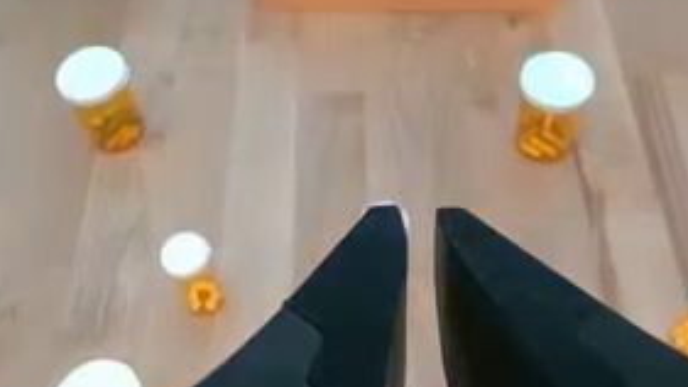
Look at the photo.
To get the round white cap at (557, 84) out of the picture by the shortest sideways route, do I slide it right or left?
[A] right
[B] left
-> A
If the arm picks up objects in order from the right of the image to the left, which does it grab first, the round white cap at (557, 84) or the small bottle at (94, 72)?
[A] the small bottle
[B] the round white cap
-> B
